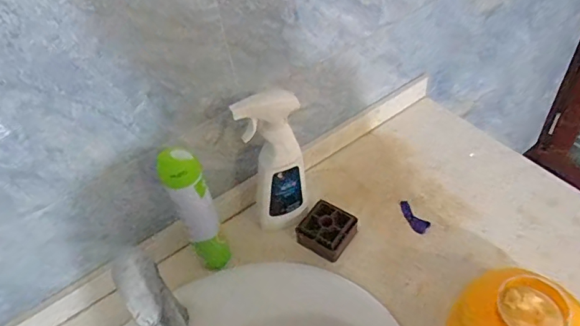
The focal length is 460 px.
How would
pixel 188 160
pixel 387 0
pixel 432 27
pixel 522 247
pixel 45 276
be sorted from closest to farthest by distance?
pixel 188 160
pixel 45 276
pixel 522 247
pixel 387 0
pixel 432 27

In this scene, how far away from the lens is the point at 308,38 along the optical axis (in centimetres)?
73.1

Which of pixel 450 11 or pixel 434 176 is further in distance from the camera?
pixel 450 11

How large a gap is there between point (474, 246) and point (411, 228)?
106mm

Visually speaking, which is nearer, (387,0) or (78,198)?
(78,198)

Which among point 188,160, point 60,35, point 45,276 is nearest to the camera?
point 60,35

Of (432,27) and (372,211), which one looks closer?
(372,211)

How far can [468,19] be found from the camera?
3.502 ft

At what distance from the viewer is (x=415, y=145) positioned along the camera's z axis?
933 millimetres

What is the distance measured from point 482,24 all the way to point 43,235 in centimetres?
104.8

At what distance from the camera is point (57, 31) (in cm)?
48.8

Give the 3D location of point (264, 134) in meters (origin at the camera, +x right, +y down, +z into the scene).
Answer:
(-0.035, -0.041, 0.650)

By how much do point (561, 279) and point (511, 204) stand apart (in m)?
0.155

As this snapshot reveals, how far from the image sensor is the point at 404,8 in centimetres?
88.2

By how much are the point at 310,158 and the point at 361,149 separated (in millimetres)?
111

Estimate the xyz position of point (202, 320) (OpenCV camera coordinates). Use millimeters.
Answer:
(-129, 233, 689)

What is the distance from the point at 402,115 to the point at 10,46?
74.2 centimetres

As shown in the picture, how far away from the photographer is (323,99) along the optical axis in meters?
0.844

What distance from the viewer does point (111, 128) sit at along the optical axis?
1.959 ft

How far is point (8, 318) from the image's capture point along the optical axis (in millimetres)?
671

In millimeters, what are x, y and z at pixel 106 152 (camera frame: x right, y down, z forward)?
(-240, -14, 616)

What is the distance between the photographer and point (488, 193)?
82.8 cm

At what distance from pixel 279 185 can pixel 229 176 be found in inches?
4.35
